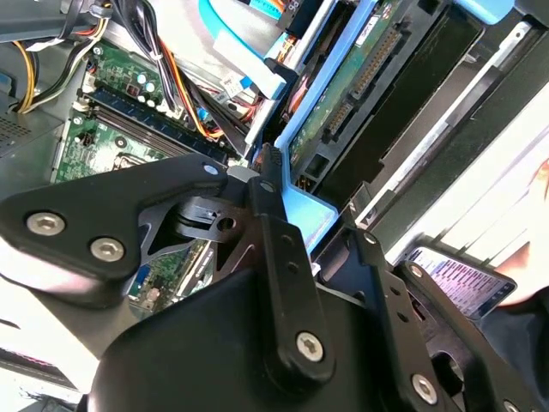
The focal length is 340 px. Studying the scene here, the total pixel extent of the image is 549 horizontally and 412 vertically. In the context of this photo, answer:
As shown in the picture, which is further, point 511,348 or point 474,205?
point 511,348

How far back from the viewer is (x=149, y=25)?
233 mm

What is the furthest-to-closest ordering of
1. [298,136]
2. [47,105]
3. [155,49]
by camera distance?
[47,105]
[155,49]
[298,136]

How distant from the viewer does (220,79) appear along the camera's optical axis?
0.32 m

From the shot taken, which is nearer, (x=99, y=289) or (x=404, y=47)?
(x=99, y=289)

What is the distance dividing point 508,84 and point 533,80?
0.01m

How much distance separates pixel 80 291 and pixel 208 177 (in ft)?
0.17

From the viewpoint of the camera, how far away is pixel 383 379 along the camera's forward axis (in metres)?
0.07

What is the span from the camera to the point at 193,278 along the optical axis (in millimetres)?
334

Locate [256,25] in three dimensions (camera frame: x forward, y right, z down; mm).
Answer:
(298, -15, -157)

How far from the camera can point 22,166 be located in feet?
0.99

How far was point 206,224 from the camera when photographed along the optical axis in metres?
0.11

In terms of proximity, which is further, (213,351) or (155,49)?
(155,49)

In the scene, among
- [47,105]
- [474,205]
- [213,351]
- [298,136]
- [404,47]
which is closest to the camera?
[213,351]

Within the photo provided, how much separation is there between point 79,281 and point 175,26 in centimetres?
29.7

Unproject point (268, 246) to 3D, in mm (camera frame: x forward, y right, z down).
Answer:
(83, -1, 10)

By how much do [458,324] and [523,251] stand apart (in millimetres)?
409

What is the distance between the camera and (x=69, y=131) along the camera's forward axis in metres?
0.34

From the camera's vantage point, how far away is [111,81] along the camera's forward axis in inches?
12.15

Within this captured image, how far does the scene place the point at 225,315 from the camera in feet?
0.22

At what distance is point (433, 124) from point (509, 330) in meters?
0.48

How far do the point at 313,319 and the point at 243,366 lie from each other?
0.02 meters

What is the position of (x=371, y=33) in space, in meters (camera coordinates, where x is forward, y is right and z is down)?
(0.121, 0.035, -0.061)
